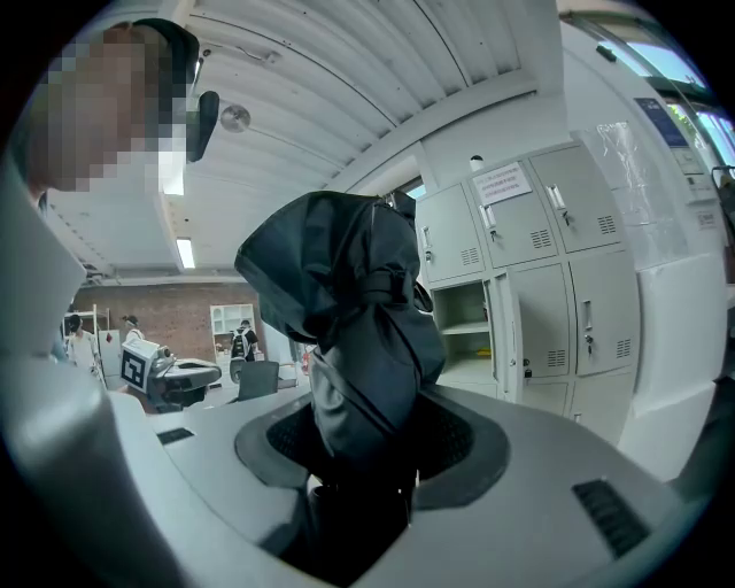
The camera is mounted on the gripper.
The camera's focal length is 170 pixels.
Query: Can you tell how far pixel 241,168 is from the camera?
1. 650cm
2. 139cm
3. 300cm
4. 64cm
Result: 2
Query: Of pixel 330,144 and pixel 438,176, is the latter farther from the camera?
1. No
2. Yes
Result: 1
Query: Work out how far pixel 284,343 is from the camera's viewpoint.
1. 722cm
2. 368cm
3. 1416cm
Result: 2
